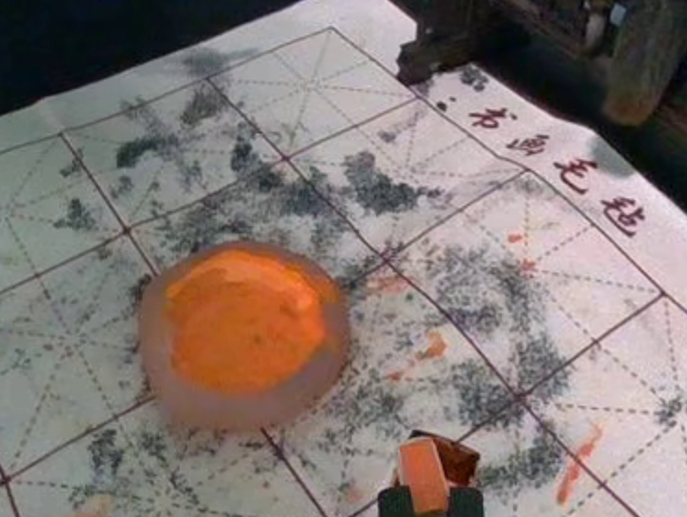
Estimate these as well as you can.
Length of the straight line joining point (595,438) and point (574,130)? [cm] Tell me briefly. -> Going straight from point (595,438) to point (574,130) covers 19.4 cm.
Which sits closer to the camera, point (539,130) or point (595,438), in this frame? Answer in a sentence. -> For point (539,130) versus point (595,438), closer to the camera is point (595,438).
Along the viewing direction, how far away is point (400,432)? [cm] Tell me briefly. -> The camera depth at point (400,432) is 30.7 cm.
